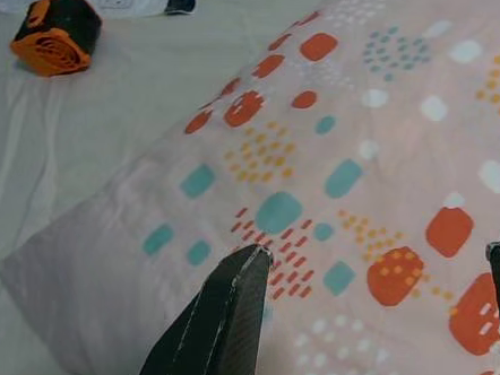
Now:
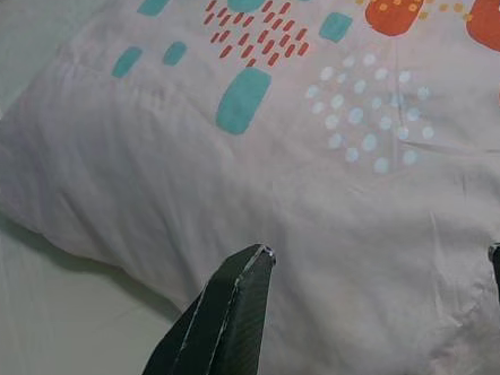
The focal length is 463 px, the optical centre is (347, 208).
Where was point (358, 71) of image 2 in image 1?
[345, 333]
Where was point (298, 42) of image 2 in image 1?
[303, 283]
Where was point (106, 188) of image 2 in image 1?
[111, 347]
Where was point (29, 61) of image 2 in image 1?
[91, 133]
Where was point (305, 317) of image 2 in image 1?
out of view
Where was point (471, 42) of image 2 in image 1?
[448, 336]
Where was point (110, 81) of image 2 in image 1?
[138, 255]
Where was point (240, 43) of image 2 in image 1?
hidden
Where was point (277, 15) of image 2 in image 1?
[293, 247]
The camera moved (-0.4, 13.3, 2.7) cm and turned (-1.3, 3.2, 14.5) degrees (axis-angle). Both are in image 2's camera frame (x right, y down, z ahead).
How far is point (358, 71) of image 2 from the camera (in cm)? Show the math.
Match in image 1: (345, 333)
Lens distortion: small
Corrected for the turn = (345, 333) rotated by (1.3, -3.2, -14.5) degrees = (349, 322)
Shift in y = 322 - 71 = 251 px
Pixels from centre = 322 - 208 = 114 px
Depth = (focal length * move down - pixels from centre * move ahead) / shift = (463 * 13.3 - 114 * 2.7) / 251 = (6157.9 - 307.8) / 251 = 5850.1 / 251 = 23.3 cm
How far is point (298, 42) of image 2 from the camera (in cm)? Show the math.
Match in image 1: (303, 283)
Lens distortion: small
Corrected for the turn = (303, 283) rotated by (1.3, -3.2, -14.5) degrees = (296, 285)
Shift in y = 285 - 42 = 243 px
Pixels from centre = 285 - 208 = 77 px
Depth = (focal length * move down - pixels from centre * move ahead) / shift = (463 * 13.3 - 77 * 2.7) / 243 = (6157.9 - 207.9) / 243 = 5950 / 243 = 24.5 cm
